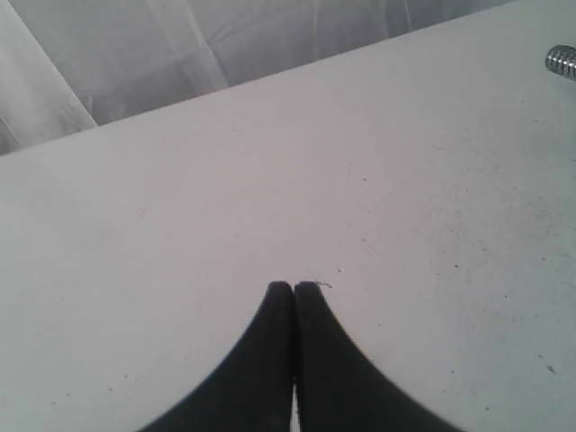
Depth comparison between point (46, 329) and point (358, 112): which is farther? Point (358, 112), I'd say.
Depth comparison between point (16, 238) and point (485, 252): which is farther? Point (16, 238), I'd say.
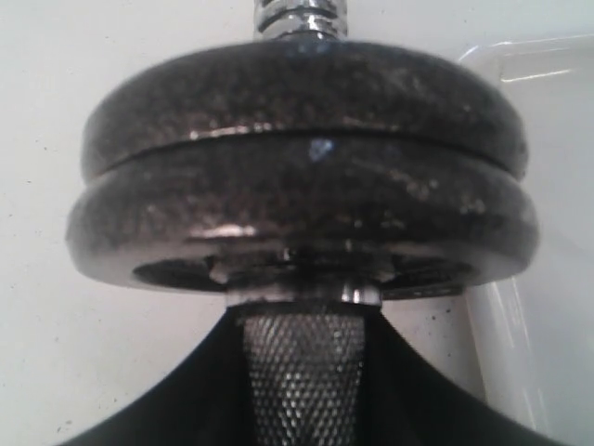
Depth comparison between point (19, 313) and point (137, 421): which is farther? Point (19, 313), I'd say.
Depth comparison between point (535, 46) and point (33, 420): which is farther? Point (535, 46), I'd say.
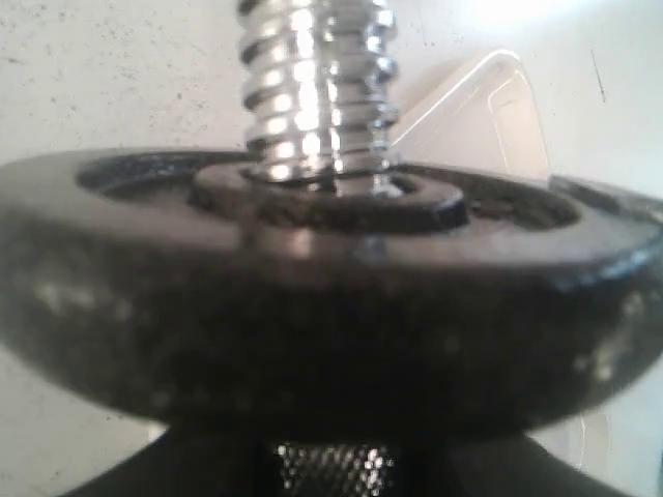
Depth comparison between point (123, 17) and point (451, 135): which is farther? Point (451, 135), I'd say.
